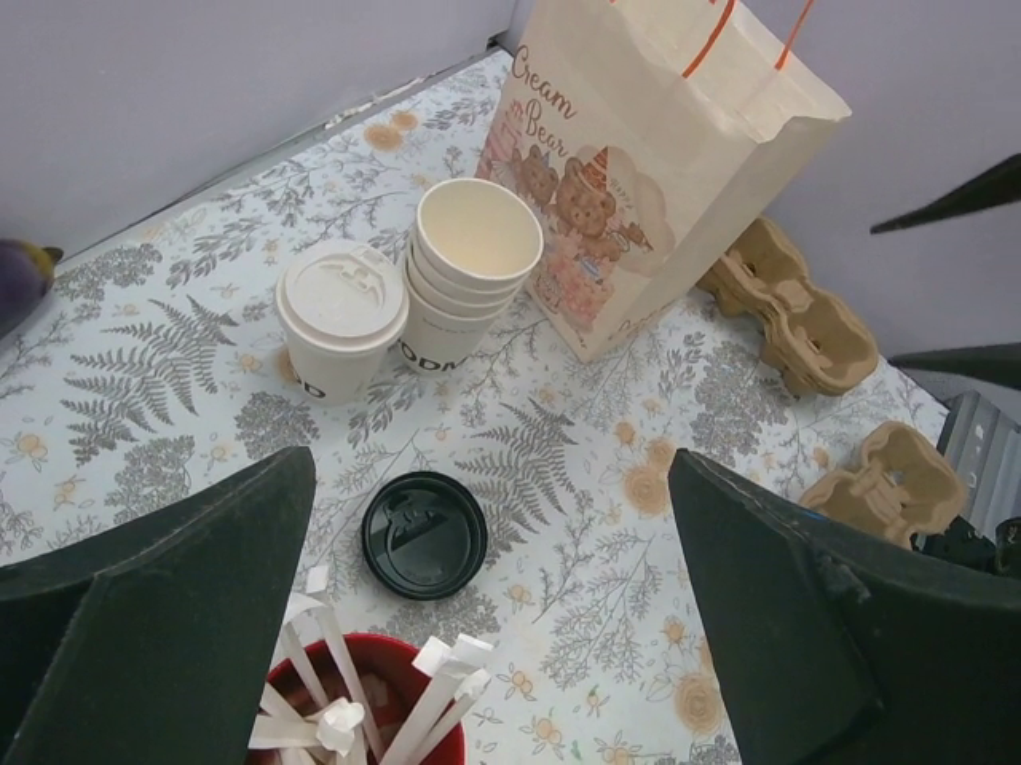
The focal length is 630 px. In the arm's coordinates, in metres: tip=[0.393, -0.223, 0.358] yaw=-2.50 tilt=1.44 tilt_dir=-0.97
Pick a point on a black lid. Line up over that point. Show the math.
Black lid: pixel (423, 526)
Where the gripper would land: (354, 664)
Offset right in the picture ≈ 0.037 m
Offset up in the picture ≈ 0.093 m
Picture right, in the arm's axes = (cos(yaw), sin(yaw)) = (cos(-2.50), sin(-2.50)) = (-0.801, -0.598)
Picture up, in the arm's axes = (-sin(yaw), cos(yaw)) = (0.598, -0.801)
Move = offset right · picture right + offset up · picture up = 0.037 · (-0.801, -0.598) + 0.093 · (0.598, -0.801) = (0.026, -0.097) m
Goal = tip + move = (0.393, -0.223) + (0.026, -0.097) = (0.419, -0.320) m
Length of the move = √(0.026² + (-0.097)²) = 0.100 m
Lined up already (within 0.02 m)? 0.100 ≥ 0.02, so no
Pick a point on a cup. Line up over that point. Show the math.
Cup: pixel (342, 295)
Where the gripper would land: (354, 664)
Offset right in the picture ≈ -0.045 m
Offset up in the picture ≈ 0.209 m
Picture right, in the arm's axes = (cos(yaw), sin(yaw)) = (cos(-2.50), sin(-2.50)) = (-0.801, -0.598)
Picture up, in the arm's axes = (-sin(yaw), cos(yaw)) = (0.598, -0.801)
Move = offset right · picture right + offset up · picture up = -0.045 · (-0.801, -0.598) + 0.209 · (0.598, -0.801) = (0.161, -0.140) m
Goal = tip + move = (0.393, -0.223) + (0.161, -0.140) = (0.554, -0.363) m
Length of the move = √(0.161² + (-0.140)²) = 0.213 m
Lined up already (within 0.02 m)? 0.213 ≥ 0.02, so no
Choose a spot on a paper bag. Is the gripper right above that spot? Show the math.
Paper bag: pixel (658, 120)
Where the gripper would land: (354, 664)
Offset right in the picture ≈ 0.135 m
Offset up in the picture ≈ 0.303 m
Picture right, in the arm's axes = (cos(yaw), sin(yaw)) = (cos(-2.50), sin(-2.50)) = (-0.801, -0.598)
Picture up, in the arm's axes = (-sin(yaw), cos(yaw)) = (0.598, -0.801)
Move = offset right · picture right + offset up · picture up = 0.135 · (-0.801, -0.598) + 0.303 · (0.598, -0.801) = (0.073, -0.323) m
Goal = tip + move = (0.393, -0.223) + (0.073, -0.323) = (0.466, -0.546) m
Length of the move = √(0.073² + (-0.323)²) = 0.331 m
Lined up (within 0.02 m)? 0.331 ≥ 0.02, so no
